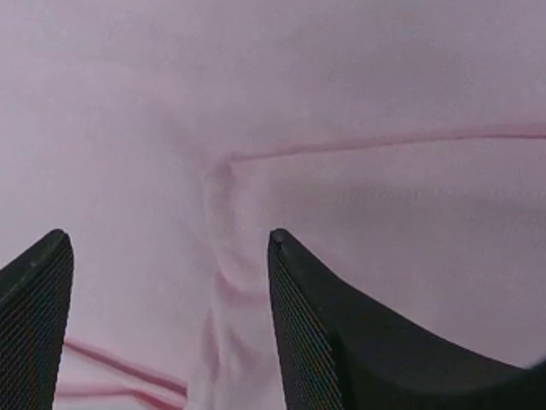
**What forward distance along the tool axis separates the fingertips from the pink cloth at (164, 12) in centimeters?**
10.3 centimeters.

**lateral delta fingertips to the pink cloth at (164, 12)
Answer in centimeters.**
0.3 centimeters left.

